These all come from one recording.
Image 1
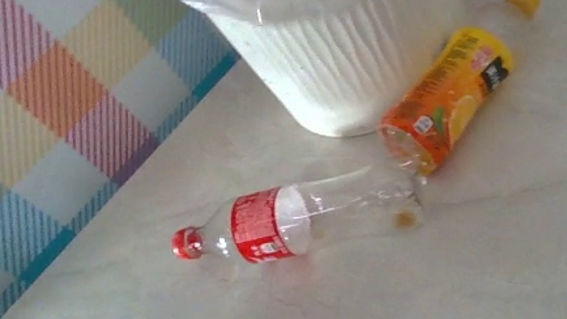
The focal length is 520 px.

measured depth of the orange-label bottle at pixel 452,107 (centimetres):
42.3
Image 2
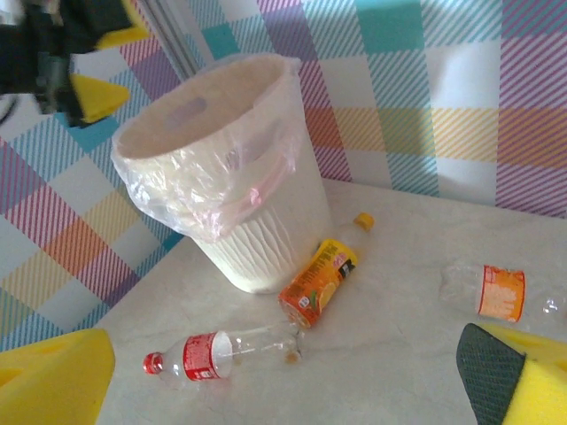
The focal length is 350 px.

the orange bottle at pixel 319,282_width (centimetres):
5.6
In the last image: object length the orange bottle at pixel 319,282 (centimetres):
21.0
